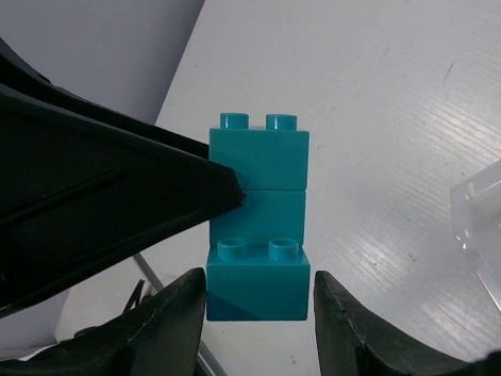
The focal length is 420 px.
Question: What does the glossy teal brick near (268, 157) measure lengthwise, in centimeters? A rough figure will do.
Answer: approximately 3 centimeters

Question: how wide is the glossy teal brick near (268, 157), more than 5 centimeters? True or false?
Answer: false

